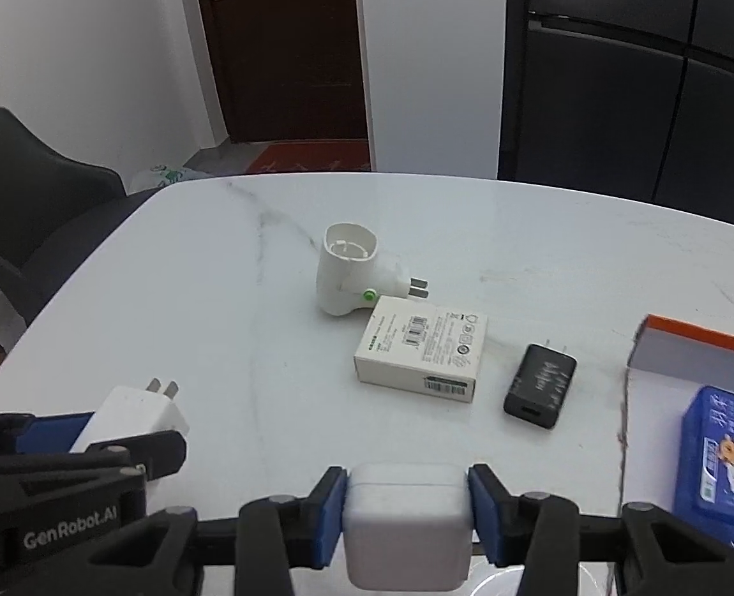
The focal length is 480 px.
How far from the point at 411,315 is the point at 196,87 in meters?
2.19

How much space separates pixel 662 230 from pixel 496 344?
0.25m

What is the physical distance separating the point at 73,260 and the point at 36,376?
0.77m

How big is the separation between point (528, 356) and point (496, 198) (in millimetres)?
228

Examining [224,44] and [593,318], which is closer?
[593,318]

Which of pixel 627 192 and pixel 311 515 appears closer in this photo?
pixel 311 515

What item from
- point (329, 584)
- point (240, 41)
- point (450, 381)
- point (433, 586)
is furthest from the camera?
point (240, 41)

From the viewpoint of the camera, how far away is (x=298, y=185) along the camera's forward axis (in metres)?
0.52

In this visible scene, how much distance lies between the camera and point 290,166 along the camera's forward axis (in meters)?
2.11

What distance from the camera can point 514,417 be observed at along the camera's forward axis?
0.28m

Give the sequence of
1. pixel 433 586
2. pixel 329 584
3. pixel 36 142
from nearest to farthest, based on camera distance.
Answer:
pixel 433 586
pixel 329 584
pixel 36 142

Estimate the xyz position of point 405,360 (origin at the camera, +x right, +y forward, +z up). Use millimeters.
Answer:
(23, 285, -38)

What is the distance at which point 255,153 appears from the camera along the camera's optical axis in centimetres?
226.1

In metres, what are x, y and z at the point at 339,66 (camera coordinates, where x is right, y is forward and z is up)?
(-0.136, 1.961, 1.041)

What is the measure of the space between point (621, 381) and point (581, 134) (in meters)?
1.02

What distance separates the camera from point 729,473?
0.19 meters

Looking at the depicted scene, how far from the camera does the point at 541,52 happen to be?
1.00m

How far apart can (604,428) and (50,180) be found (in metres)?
1.34

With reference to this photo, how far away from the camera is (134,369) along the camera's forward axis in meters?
0.34

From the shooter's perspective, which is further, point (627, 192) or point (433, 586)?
point (627, 192)

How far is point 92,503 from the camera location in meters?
0.10

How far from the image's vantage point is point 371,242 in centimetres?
34.1

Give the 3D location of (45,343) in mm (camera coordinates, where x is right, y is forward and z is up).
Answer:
(-305, 377, -31)
